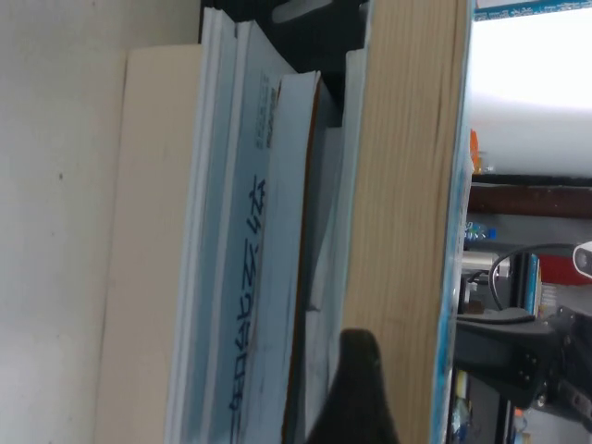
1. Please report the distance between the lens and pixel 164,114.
190 mm
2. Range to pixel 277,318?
201 mm
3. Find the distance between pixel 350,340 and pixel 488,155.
2099 mm
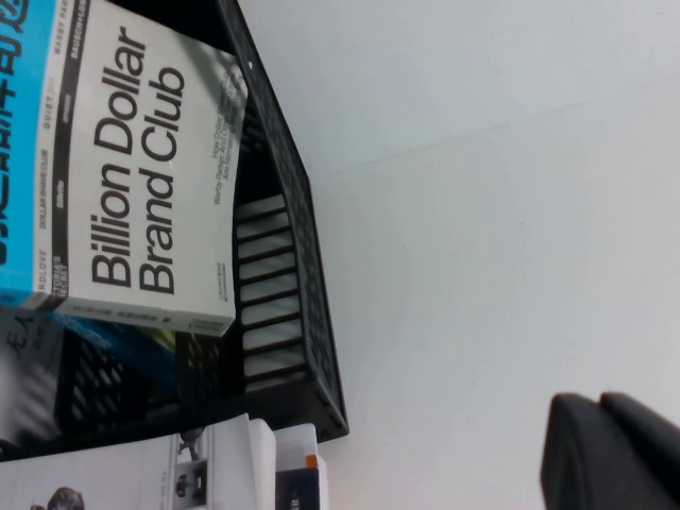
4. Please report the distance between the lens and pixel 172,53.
386 mm
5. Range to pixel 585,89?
563 mm
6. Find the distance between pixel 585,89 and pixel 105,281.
440 mm
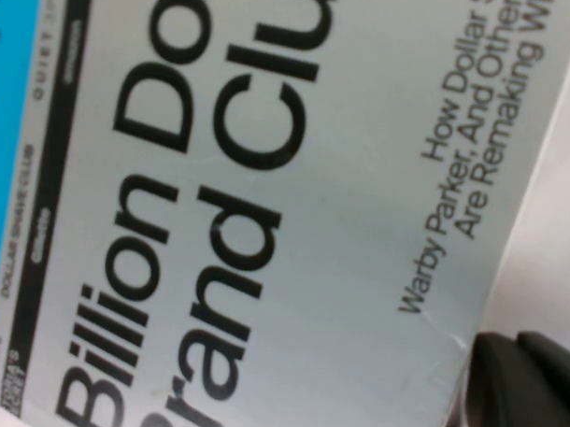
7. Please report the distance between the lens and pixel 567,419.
81 mm
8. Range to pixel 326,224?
140 mm
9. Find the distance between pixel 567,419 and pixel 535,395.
7 mm
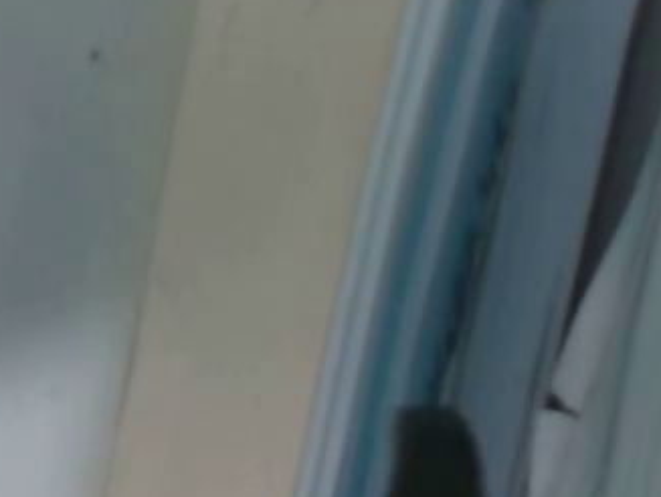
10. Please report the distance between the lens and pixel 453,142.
169 mm
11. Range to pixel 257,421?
180 mm
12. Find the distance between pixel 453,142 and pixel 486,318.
40 mm
